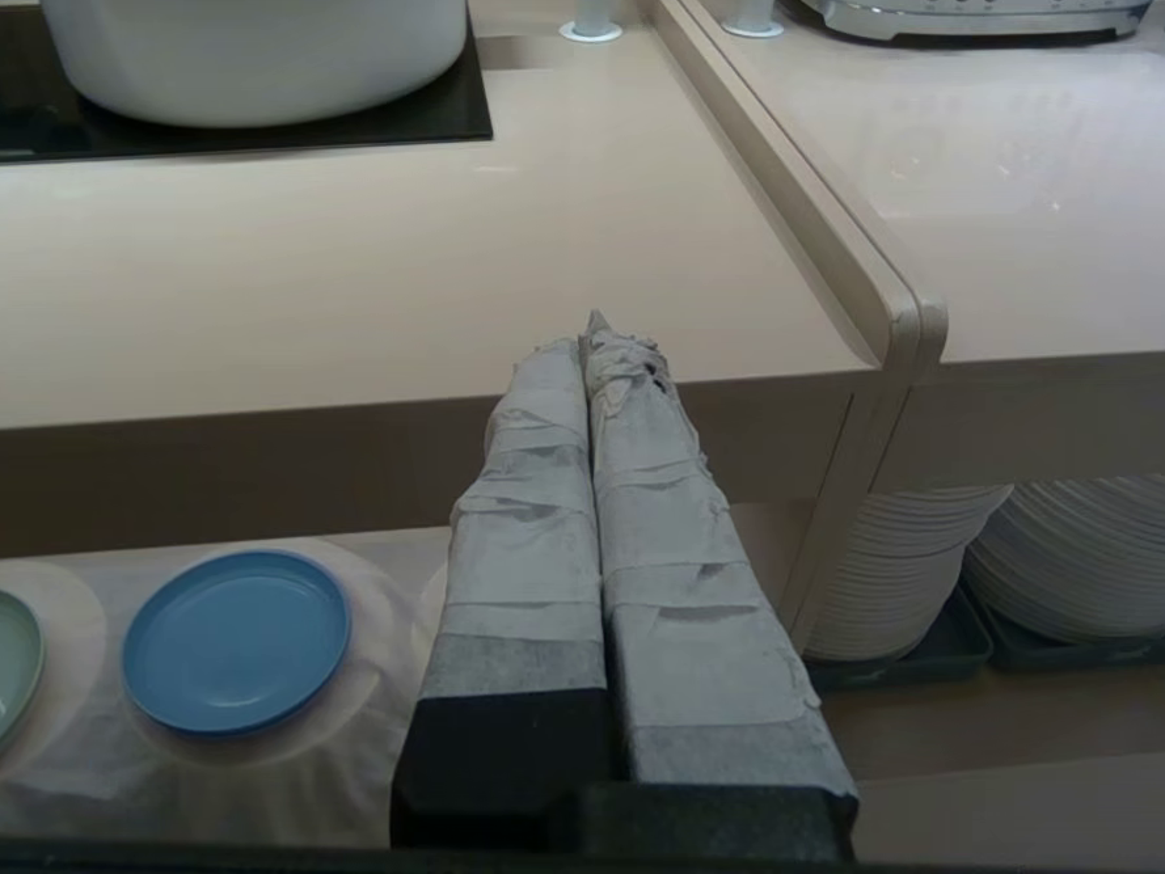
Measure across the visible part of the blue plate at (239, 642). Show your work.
Actual size: about 19.2 cm
Edge pixels: (125, 642), (347, 642)
Apparent size = 347 - 125 = 222 px
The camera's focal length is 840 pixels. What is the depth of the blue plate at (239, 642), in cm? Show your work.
Depth = focal length * actual size / apparent size = 840 * 19.2 / 222 = 72.6 cm
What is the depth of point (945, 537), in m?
0.68
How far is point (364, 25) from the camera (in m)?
0.56
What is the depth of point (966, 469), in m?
0.45
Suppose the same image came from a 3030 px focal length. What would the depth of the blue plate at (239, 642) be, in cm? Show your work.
Depth = focal length * actual size / apparent size = 3030 * 19.2 / 222 = 262.1 cm
